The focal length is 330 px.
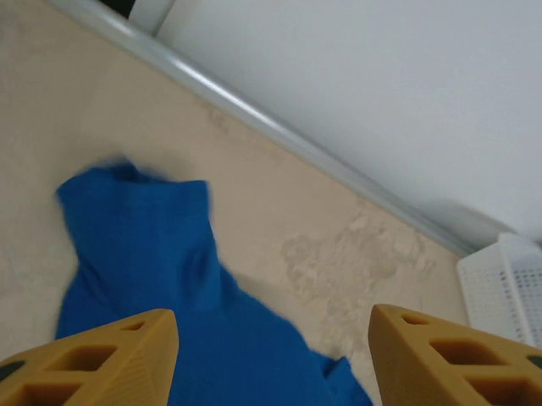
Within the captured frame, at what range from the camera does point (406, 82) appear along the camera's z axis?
45.7 cm

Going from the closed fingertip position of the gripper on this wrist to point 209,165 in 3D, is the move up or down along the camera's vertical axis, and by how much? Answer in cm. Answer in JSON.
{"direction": "up", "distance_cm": 7.5}

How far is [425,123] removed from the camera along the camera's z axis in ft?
1.693

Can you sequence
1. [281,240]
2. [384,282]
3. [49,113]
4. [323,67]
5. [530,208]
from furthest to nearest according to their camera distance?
[530,208] → [384,282] → [323,67] → [281,240] → [49,113]

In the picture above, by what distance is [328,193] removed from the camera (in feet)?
1.631

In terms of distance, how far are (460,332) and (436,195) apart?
68.6cm

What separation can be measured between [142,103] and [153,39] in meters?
0.101

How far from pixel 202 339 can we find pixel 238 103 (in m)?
0.296

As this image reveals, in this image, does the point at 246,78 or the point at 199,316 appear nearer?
the point at 199,316

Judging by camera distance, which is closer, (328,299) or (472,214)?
(328,299)

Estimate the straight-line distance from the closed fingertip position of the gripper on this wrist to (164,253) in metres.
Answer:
0.193

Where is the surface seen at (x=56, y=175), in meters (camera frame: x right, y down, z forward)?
(-0.178, -0.021, 0.275)

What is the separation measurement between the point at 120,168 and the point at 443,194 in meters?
0.623

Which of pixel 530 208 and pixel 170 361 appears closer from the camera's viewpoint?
pixel 170 361

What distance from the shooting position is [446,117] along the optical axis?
0.498 m

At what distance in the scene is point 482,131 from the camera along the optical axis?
20.15 inches

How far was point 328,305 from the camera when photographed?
16.72 inches

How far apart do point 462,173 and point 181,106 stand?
1.704ft

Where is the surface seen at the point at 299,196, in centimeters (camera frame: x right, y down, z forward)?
(4.4, -0.6, 45.4)

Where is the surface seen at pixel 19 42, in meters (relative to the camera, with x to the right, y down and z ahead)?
(-0.220, -0.141, 0.291)

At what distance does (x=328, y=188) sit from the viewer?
501 millimetres

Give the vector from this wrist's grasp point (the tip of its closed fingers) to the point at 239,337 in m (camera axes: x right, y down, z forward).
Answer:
(-0.027, 0.090, 0.205)

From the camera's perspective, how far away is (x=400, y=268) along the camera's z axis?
1.820 ft

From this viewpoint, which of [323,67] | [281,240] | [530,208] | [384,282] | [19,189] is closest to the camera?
[19,189]

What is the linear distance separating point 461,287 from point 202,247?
1.942 feet

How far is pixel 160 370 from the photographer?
3.21 inches

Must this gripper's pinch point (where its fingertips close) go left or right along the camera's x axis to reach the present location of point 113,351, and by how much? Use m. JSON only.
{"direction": "left", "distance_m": 0.034}
